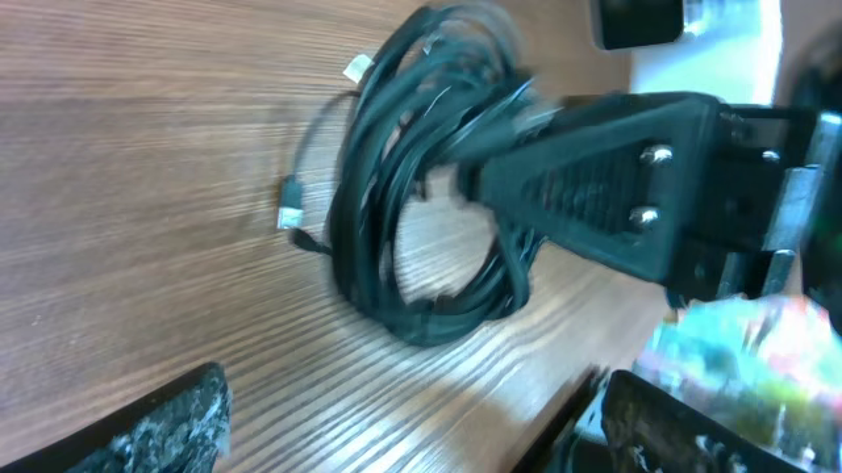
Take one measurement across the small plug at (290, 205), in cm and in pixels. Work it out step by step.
Physical span ~ 3.1 cm
Opposite edges: (290, 176), (290, 227)
Span in the image = 227 - 176 = 51 px
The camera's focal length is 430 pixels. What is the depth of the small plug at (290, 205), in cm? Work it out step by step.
Distance = focal length * physical span / span in the image = 430 * 3.1 / 51 = 26.1 cm
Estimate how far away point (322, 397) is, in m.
0.261
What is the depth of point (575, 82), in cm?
57.4
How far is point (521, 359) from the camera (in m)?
0.423
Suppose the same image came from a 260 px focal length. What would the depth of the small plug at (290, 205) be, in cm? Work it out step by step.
Distance = focal length * physical span / span in the image = 260 * 3.1 / 51 = 15.8 cm
